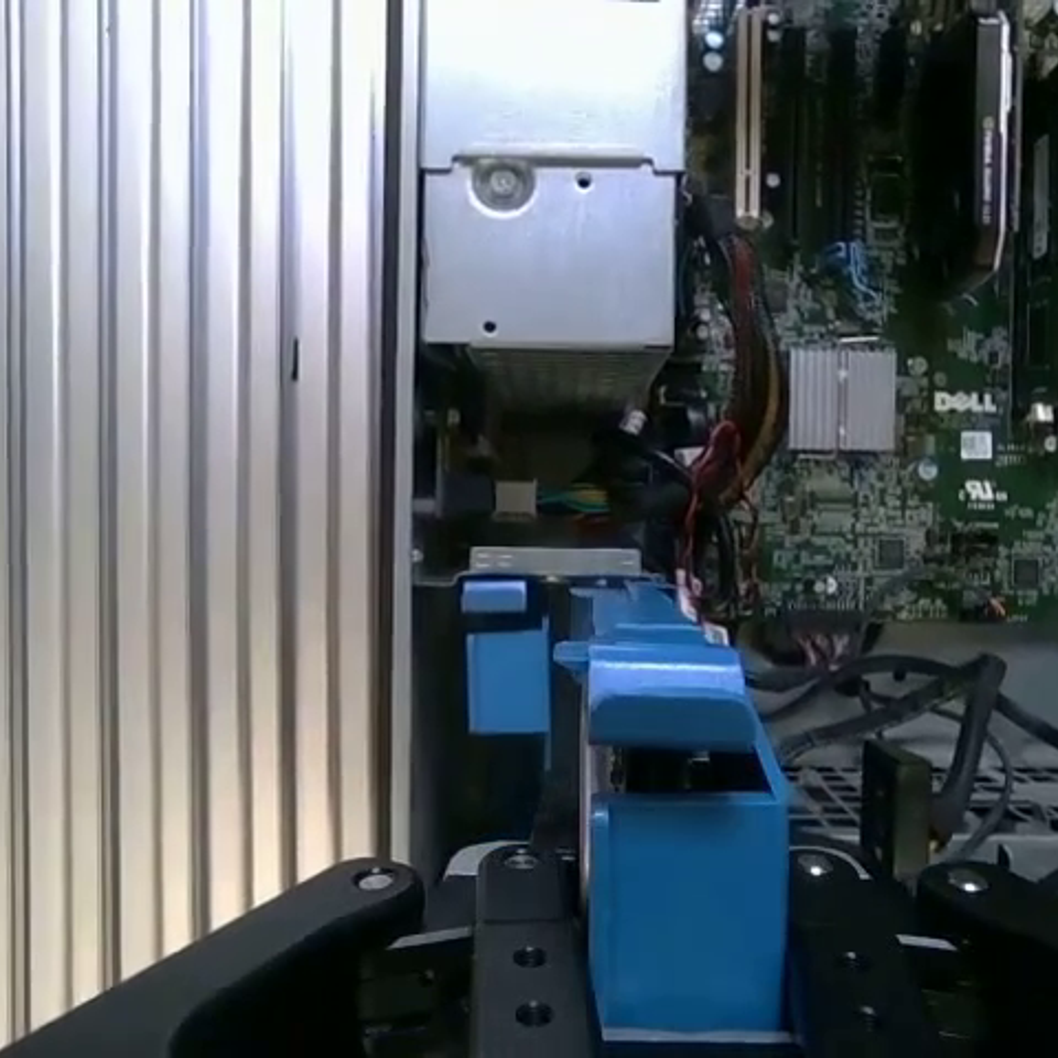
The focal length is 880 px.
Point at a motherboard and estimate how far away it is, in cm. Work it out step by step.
Position in the image: (1045, 428)
Edges: (983, 49), (983, 618)
Apparent size = 618 - 49 = 569 px
Real size ≈ 21.4 cm
Distance = focal length × real size / apparent size = 880 × 21.4 / 569 = 33.1 cm
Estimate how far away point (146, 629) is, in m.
0.37
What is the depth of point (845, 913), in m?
0.10
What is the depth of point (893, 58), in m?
0.36
